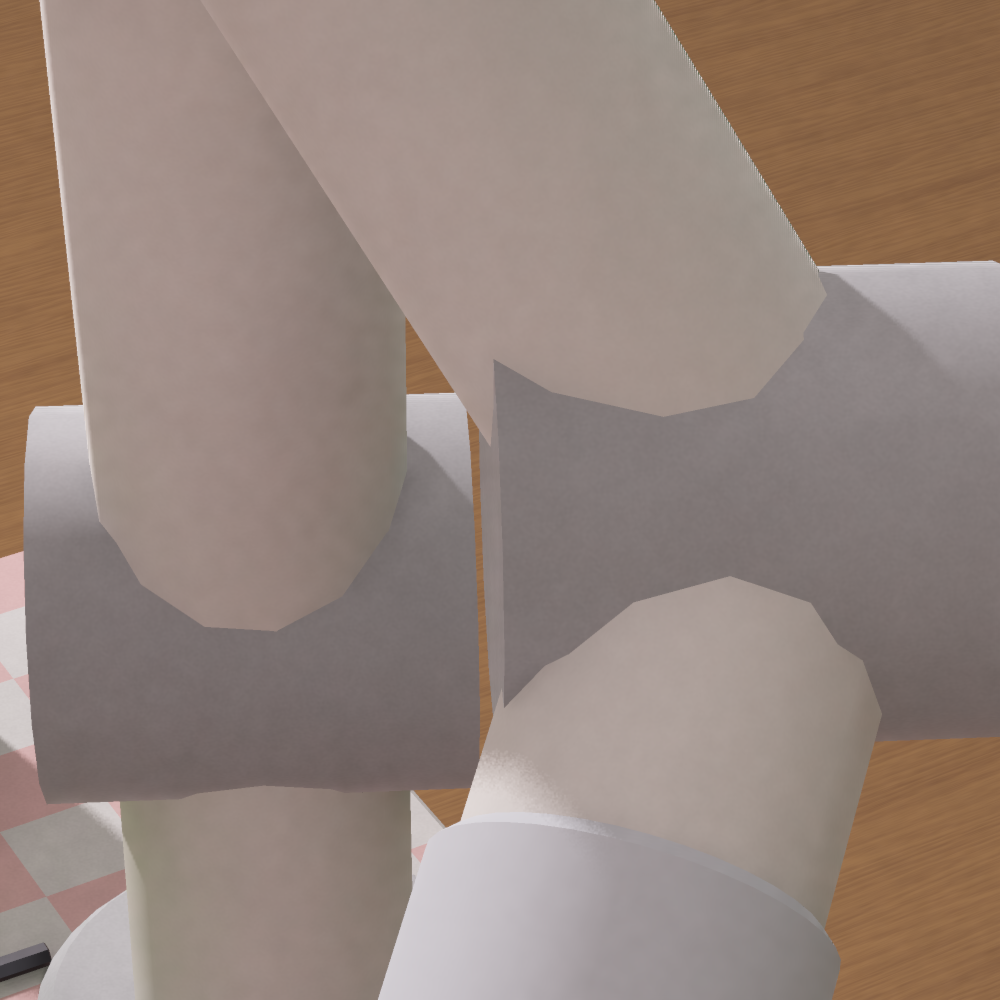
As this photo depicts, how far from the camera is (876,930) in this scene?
218.9 cm

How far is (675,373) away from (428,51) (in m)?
0.06

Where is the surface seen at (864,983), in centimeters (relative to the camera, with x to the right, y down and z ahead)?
(21.1, 27.9, 215.1)

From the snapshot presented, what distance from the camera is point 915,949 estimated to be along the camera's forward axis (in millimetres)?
2175

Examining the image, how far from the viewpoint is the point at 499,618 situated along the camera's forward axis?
23.65 inches

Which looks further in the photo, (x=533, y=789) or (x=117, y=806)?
(x=117, y=806)

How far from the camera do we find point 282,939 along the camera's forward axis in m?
0.76

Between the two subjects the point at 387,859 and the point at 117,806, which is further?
the point at 117,806

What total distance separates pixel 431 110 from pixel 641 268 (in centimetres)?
4.1

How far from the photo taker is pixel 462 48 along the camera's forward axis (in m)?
0.57

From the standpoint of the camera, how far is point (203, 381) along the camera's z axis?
2.163ft

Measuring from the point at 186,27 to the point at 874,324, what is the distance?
12.0 cm

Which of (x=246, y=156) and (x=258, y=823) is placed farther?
(x=258, y=823)

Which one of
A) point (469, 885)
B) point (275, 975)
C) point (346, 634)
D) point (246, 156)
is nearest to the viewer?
point (469, 885)

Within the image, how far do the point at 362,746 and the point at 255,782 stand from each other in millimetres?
25

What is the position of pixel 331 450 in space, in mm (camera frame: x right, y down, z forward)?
(-31, -9, 680)

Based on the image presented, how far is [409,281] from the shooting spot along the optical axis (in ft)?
1.94

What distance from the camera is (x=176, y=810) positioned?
74.9cm

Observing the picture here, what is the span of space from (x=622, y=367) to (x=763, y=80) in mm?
2513

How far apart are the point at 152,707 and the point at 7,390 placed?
198.8 cm

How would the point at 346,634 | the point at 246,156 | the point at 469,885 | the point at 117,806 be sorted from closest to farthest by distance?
the point at 469,885 < the point at 246,156 < the point at 346,634 < the point at 117,806

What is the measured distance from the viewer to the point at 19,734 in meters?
0.94

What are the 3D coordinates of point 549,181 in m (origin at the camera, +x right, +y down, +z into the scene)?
(0.008, -0.049, 0.574)
